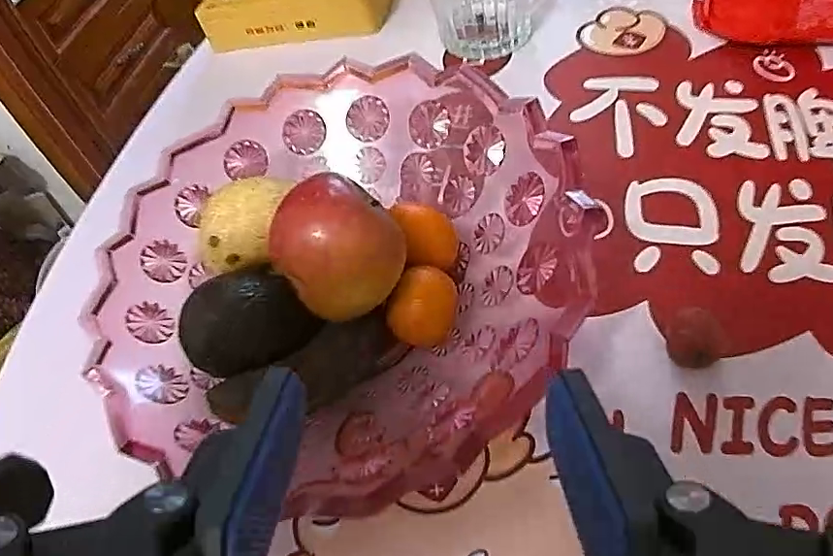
> Moving the dark avocado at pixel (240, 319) away from the photo's centre by pulling: which side is the puller on, left or right?
left
> Would someone who claims the dark avocado lies right of the image centre be mistaken?
yes
